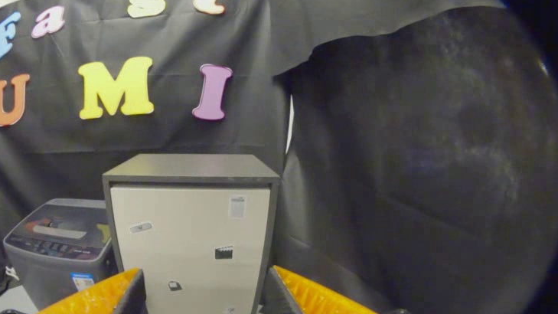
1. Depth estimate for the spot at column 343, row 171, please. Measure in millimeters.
805 millimeters
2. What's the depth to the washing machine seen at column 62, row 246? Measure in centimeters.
42.4 centimeters
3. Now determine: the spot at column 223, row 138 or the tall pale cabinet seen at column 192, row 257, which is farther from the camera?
the spot at column 223, row 138
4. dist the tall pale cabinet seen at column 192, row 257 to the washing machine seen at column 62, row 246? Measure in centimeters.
38.2 centimeters
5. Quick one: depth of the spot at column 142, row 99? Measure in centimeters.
94.3 centimeters
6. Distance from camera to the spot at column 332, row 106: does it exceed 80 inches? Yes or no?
no
